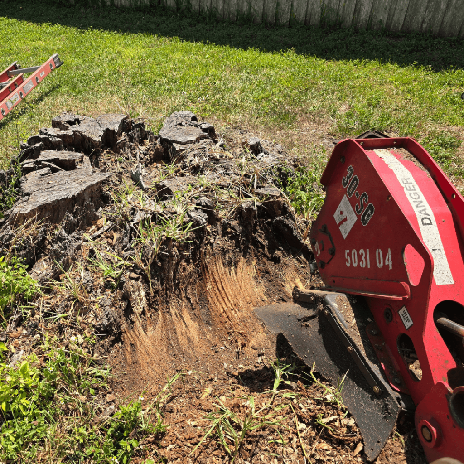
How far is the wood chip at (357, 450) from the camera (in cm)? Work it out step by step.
Edges: (361, 442), (354, 457)
Actual span: about 9.7 cm
Span in the image = sqrt((361 - 354)^2 + (457 - 442)^2) = 17 px
Focal length: about 340 px
Depth = focal length * actual span / span in the image = 340 * 9.7 / 17 = 194.0 cm
